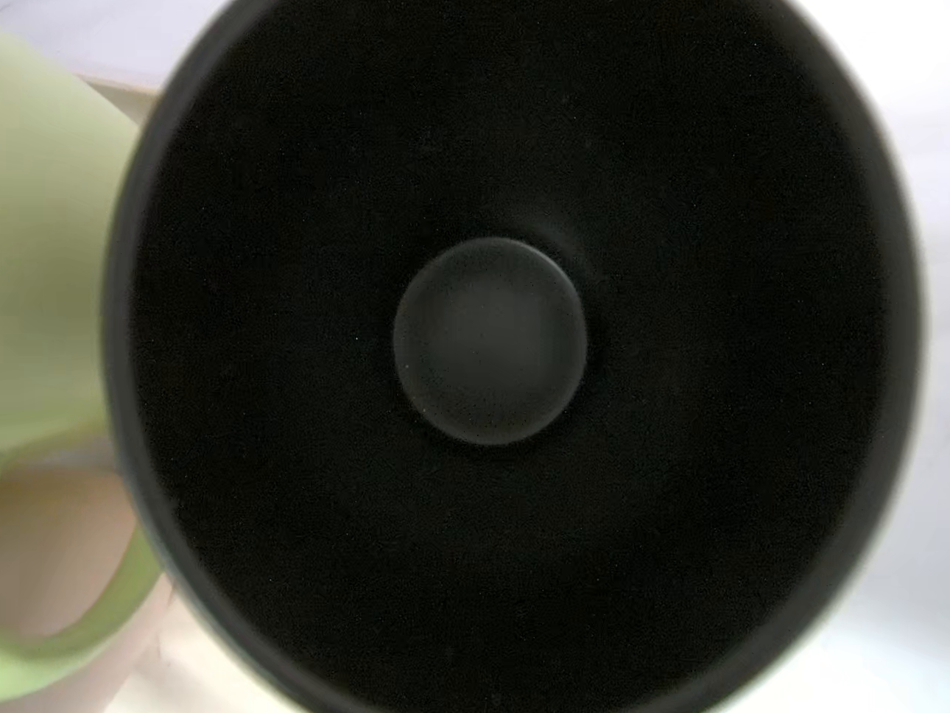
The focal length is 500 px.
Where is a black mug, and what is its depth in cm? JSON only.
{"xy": [596, 322], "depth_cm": 13.3}
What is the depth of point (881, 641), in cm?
14.8
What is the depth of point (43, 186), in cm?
7.3
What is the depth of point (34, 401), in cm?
8.0
